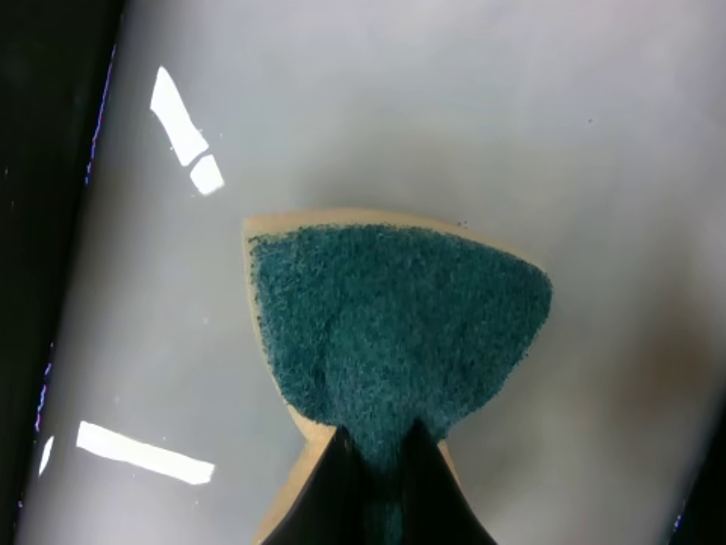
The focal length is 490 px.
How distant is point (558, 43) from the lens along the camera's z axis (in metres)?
0.114

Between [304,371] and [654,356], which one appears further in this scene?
[654,356]

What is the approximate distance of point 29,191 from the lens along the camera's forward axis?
102mm

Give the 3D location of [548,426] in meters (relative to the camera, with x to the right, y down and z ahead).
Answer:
(0.049, 0.041, 0.127)

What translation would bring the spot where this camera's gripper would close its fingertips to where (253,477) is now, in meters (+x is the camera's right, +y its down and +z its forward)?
(-0.032, 0.020, 0.036)

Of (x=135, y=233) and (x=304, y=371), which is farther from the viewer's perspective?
(x=135, y=233)

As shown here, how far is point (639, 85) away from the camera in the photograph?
115mm

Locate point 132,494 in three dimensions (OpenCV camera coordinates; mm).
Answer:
(-61, 59, 131)

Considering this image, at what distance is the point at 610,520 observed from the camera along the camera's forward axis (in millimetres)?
131

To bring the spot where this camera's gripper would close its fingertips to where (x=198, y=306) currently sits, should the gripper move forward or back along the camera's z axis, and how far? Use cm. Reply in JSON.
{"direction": "forward", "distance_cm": 2.9}

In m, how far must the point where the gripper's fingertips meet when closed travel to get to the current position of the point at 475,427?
0.042

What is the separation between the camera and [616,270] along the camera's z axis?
0.121m

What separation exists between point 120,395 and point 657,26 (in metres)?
0.161

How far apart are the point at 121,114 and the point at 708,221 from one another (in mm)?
146

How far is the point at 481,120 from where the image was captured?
0.117 m

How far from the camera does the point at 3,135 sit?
0.092m

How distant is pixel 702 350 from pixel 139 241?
0.146 metres

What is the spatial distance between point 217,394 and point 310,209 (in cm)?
5.3

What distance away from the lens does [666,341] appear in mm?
123

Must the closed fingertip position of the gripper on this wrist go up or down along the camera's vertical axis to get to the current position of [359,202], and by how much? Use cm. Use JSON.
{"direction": "up", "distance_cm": 5.1}

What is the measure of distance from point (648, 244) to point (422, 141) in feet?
0.205

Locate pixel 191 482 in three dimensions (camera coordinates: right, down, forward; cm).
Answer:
(-4.5, 5.5, 13.1)

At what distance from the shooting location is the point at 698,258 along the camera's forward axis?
120mm

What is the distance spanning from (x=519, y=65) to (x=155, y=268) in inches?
3.97

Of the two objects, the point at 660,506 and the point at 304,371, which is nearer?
the point at 304,371
